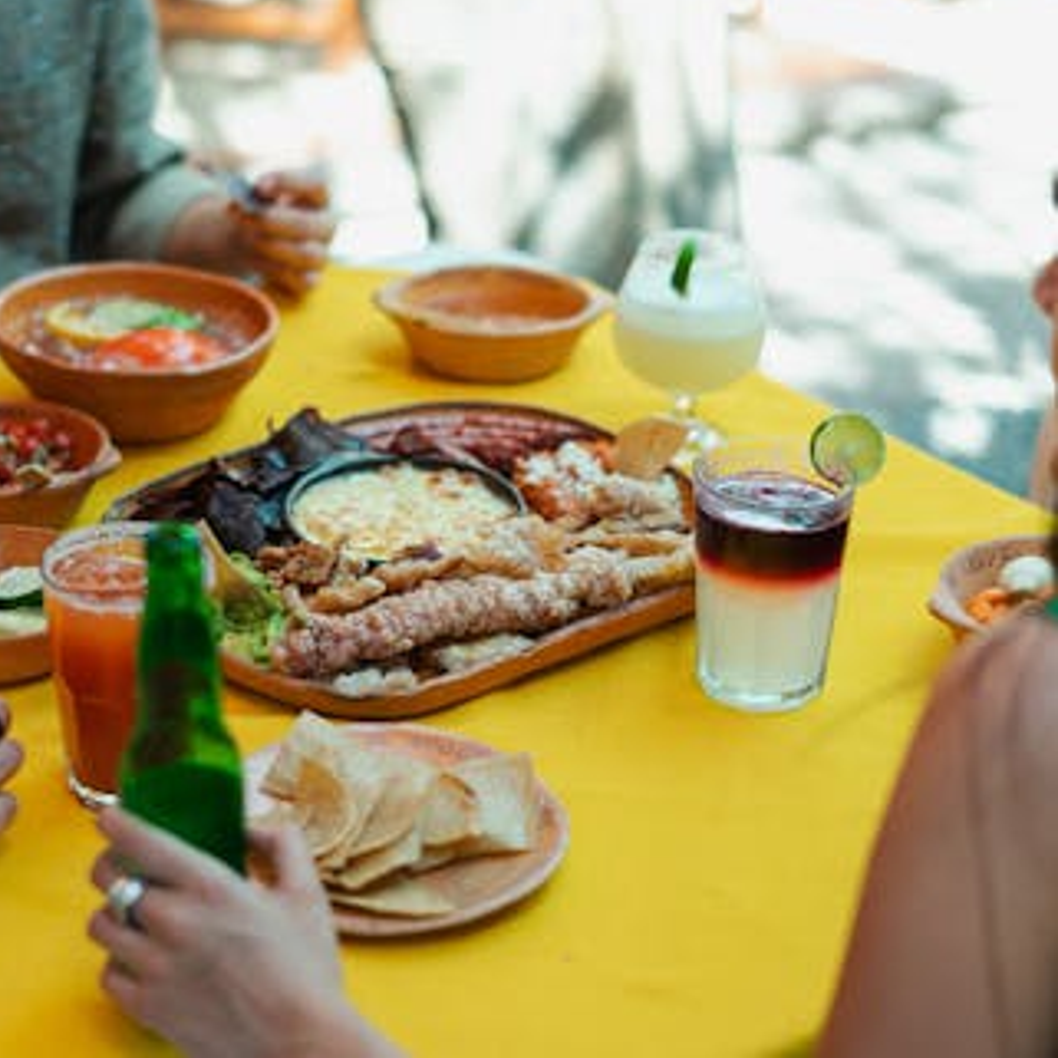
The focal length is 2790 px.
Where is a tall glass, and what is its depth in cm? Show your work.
Position in the image: (97, 647)
Opposite edges: (93, 809), (97, 525)
Size in the image = √((97 - 93)² + (809 - 525)²) = 284 px
Real size ≈ 15.9 cm
Distance = focal length × real size / size in the image = 2790 × 15.9 / 284 = 156.2 cm
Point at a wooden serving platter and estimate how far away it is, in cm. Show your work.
Position in the image: (496, 449)
Opposite edges: (107, 515), (693, 588)
Size in the image = √((693 - 107)² + (588 - 515)²) = 591 px
Real size ≈ 41.5 cm
Distance = focal length × real size / size in the image = 2790 × 41.5 / 591 = 195.9 cm
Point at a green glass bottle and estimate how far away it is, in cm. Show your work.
Position in the image: (182, 710)
Opposite edges: (166, 522), (199, 848)
Size in the image = √((199 - 166)² + (848 - 522)²) = 328 px
Real size ≈ 15.8 cm
Distance = focal length × real size / size in the image = 2790 × 15.8 / 328 = 134.4 cm
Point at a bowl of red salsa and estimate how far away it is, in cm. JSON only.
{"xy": [133, 344], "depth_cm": 203.8}
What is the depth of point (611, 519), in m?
1.821
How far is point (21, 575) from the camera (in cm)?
173.1
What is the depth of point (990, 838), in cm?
122.9
